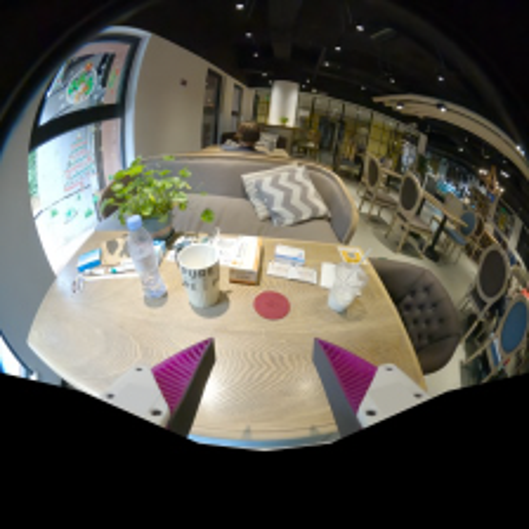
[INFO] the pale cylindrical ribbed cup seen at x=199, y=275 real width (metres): 0.076
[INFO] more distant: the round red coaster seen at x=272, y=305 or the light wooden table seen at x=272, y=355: round red coaster
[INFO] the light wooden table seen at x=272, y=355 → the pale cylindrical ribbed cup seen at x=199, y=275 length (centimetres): 22.4
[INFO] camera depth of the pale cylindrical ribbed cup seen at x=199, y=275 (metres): 0.402
